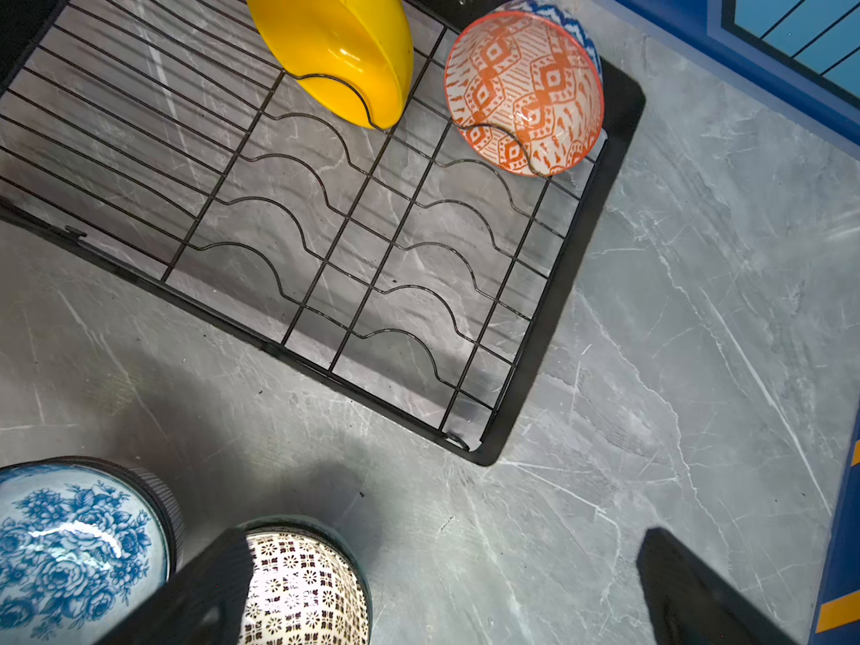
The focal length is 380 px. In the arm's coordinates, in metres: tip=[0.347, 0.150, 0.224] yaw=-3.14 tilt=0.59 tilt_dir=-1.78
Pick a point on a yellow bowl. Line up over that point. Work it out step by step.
Yellow bowl: at (345, 38)
Spot straight below the gripper: (410, 429)
Error right in the image ≈ -0.051 m
Error up in the image ≈ 0.269 m
Image right, in the arm's axes = (cos(yaw), sin(yaw)) = (cos(-3.14), sin(-3.14)) = (-1.000, -0.002)
Image up, in the arm's axes = (-sin(yaw), cos(yaw)) = (0.002, -1.000)
Move = error right × image right + error up × image up = -0.051 × (-1.000, -0.002) + 0.269 × (0.002, -1.000) = (0.052, -0.269) m
New position = tip + move = (0.347, 0.150) + (0.052, -0.269) = (0.399, -0.119) m
Distance to move = √(0.052² + (-0.269)²) = 0.274 m
Lined up before the move (within 0.02 m)? 0.274 ≥ 0.02, so no
